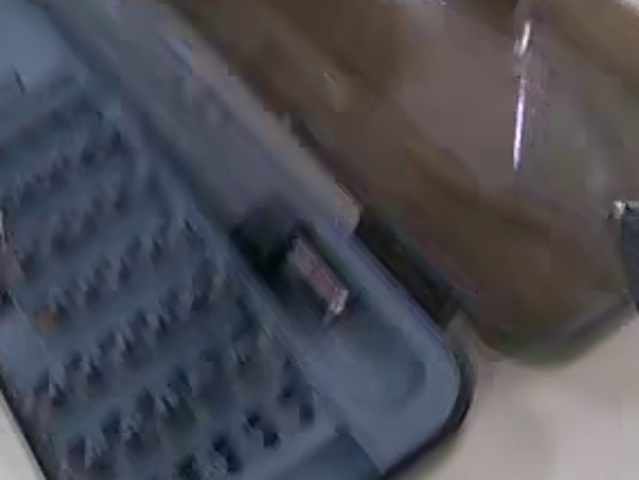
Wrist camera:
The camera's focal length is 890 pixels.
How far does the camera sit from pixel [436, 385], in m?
0.170
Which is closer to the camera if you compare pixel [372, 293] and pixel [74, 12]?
pixel [372, 293]
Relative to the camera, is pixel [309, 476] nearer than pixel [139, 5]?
Yes.
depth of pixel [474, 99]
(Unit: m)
0.210
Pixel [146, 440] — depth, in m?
0.170
